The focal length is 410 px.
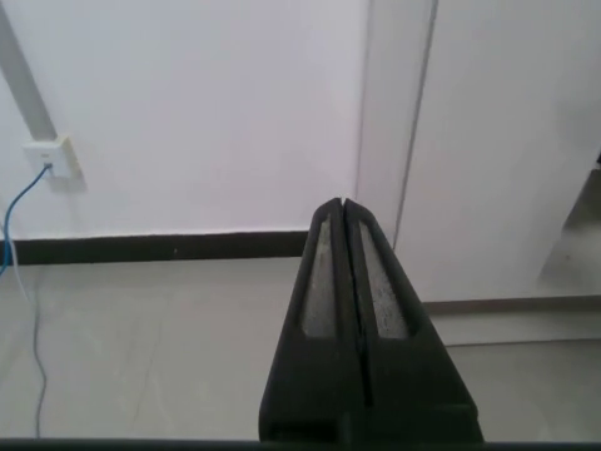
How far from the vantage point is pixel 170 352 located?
0.634m

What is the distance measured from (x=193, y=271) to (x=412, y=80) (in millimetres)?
532

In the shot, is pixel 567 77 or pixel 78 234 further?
pixel 78 234

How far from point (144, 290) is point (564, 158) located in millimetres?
655

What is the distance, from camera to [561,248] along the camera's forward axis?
629 mm

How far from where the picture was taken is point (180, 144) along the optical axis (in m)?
0.638

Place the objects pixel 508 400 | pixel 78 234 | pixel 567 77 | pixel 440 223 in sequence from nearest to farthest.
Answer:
pixel 567 77
pixel 440 223
pixel 508 400
pixel 78 234

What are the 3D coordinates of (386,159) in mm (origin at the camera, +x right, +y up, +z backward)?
(99, 76, -473)

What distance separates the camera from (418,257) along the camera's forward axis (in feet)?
1.657

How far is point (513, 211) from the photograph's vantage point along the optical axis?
0.468m

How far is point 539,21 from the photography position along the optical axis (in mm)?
339

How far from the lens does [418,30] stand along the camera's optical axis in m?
0.341

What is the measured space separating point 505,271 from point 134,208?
1.923 feet

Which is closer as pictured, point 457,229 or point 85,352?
point 457,229

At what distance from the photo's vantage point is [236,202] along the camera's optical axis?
0.704 meters

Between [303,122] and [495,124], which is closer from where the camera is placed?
[495,124]

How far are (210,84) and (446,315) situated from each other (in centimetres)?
50.3

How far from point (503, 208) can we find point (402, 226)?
0.391ft

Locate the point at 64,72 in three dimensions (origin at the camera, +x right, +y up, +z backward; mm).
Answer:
(-325, 211, -568)

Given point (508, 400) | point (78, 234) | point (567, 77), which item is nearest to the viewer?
point (567, 77)

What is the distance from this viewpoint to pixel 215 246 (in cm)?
74.6

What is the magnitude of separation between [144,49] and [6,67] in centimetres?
18.1

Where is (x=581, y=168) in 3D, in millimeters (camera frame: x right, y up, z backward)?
(307, 62, -437)
